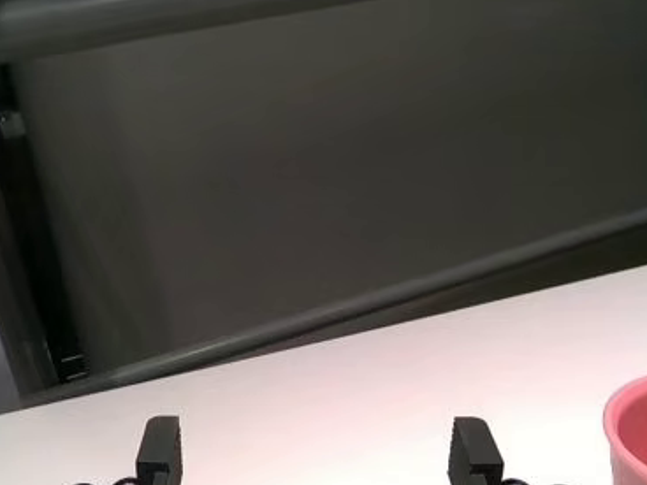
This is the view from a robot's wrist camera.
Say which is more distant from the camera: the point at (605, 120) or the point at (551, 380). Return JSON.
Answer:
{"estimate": "point at (605, 120)"}
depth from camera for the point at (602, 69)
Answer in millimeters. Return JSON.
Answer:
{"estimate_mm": 1036}
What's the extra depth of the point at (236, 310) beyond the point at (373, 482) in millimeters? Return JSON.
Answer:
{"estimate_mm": 609}
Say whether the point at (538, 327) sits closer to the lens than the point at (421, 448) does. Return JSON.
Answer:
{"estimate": false}
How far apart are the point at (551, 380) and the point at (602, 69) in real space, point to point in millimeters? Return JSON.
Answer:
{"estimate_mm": 759}
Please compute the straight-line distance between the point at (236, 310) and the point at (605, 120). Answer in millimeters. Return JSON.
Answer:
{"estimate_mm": 625}
